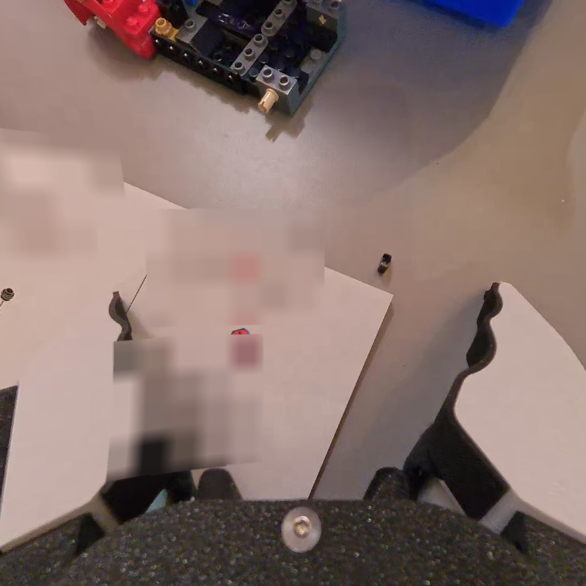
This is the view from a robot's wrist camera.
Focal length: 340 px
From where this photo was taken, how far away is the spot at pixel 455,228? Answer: Around 0.14 metres.
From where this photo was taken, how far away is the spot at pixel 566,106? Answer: Around 0.14 metres.
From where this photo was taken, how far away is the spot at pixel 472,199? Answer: Around 0.14 metres.
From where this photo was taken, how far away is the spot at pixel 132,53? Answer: Around 0.17 metres.
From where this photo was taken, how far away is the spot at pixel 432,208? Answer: Around 0.14 metres.
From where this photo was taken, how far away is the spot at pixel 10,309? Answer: Around 0.14 metres.
